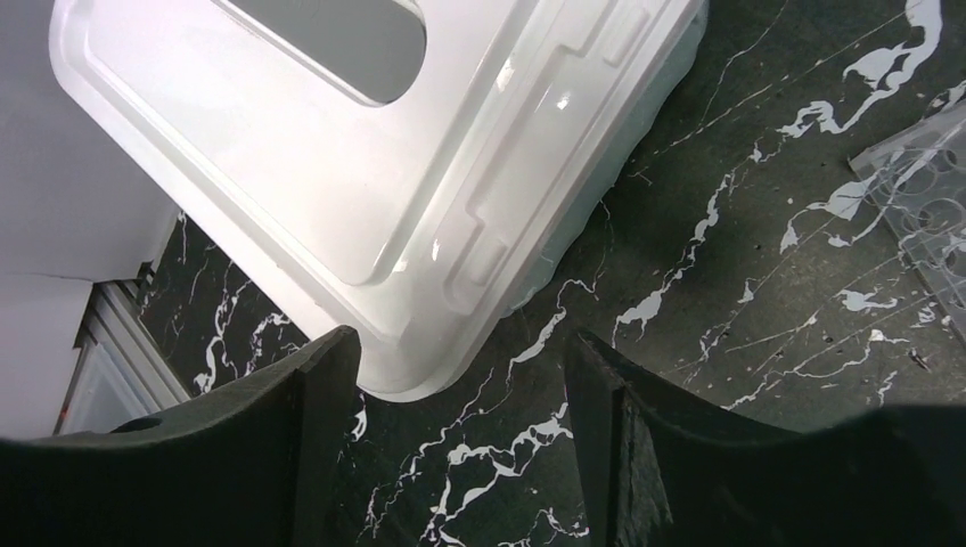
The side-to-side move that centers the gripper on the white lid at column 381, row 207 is 2.5 centimeters left.
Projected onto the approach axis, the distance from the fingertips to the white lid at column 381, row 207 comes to 4.0 centimeters.
